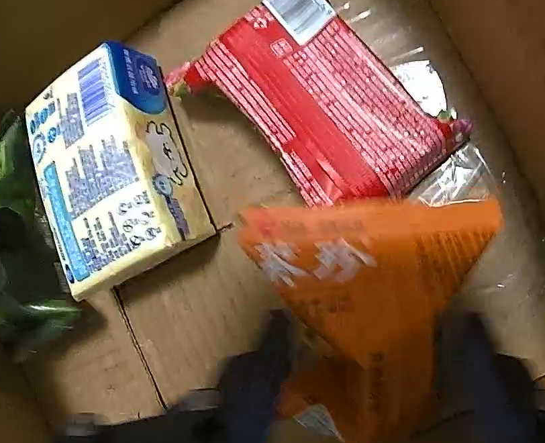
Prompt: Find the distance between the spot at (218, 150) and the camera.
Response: Approximately 0.187 metres.

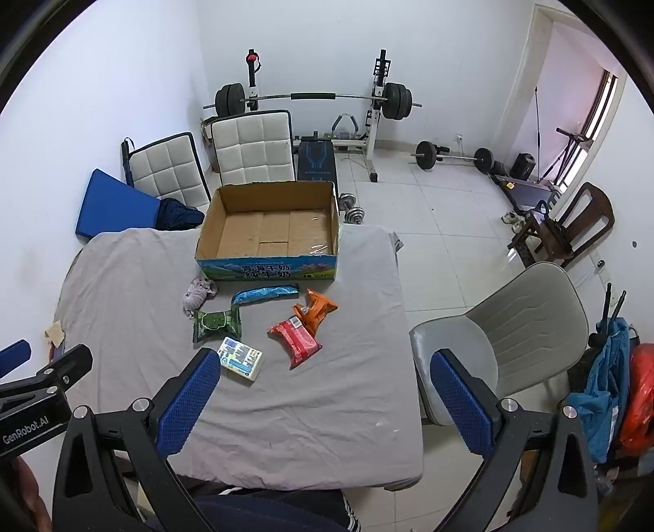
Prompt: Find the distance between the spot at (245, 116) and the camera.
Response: Approximately 0.998 metres.

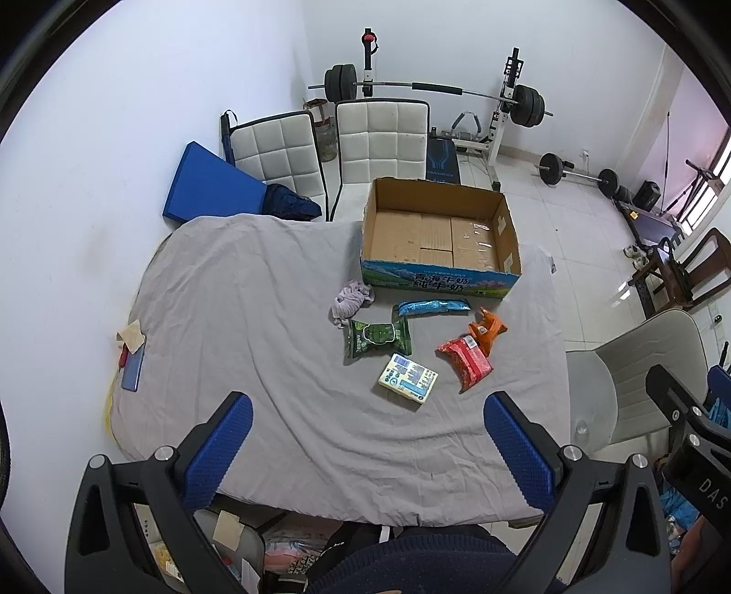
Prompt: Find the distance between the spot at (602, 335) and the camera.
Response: Approximately 1.308 metres.

